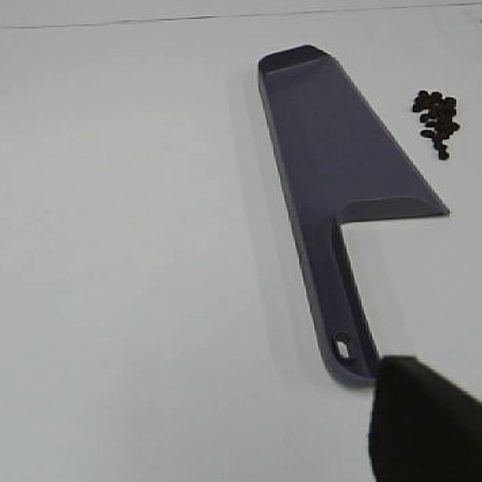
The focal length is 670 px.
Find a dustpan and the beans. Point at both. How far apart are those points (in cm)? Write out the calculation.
Dustpan: pixel (341, 167), depth ≈ 51.4 cm
Beans: pixel (436, 121), depth ≈ 54.9 cm
Offset across the image ≈ 9.5 cm
Depth offset = 54.9 − 51.4 = 3.5 cm
Distance = √(offset across the image² + depth offset²) = √(9.5² + 3.5²) = 10.1 cm
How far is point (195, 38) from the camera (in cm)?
65.0
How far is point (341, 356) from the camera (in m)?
0.397
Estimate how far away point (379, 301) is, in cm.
43.2
